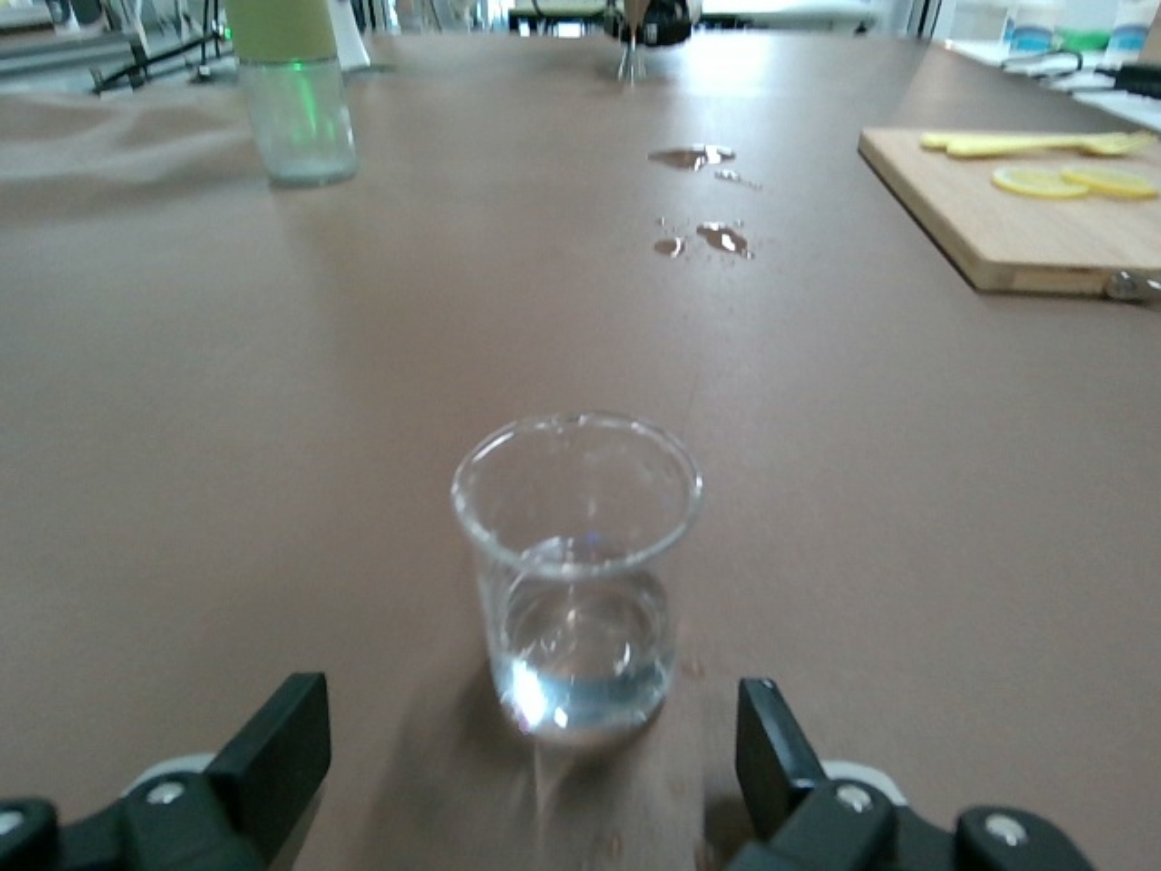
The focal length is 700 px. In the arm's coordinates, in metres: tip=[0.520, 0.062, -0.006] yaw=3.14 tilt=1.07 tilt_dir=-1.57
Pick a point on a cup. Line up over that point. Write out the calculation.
Cup: at (570, 503)
Where the gripper would land: (538, 694)
Offset right in the picture ≈ 0.008 m
Offset up in the picture ≈ 0.072 m
Picture right, in the arm's axes = (cos(yaw), sin(yaw)) = (cos(3.14), sin(3.14)) = (-1.000, 0.002)
Picture up, in the arm's axes = (-sin(yaw), cos(yaw)) = (-0.002, -1.000)
Move = offset right * picture right + offset up * picture up = 0.008 * (-1.000, 0.002) + 0.072 * (-0.002, -1.000) = (-0.008, -0.072) m
Target = tip + move = (0.520, 0.062) + (-0.008, -0.072) = (0.512, -0.010) m
Length of the move = sqrt((-0.008)^2 + (-0.072)^2) = 0.072 m
Lined up already (within 0.02 m)? 0.072 >= 0.02, so no
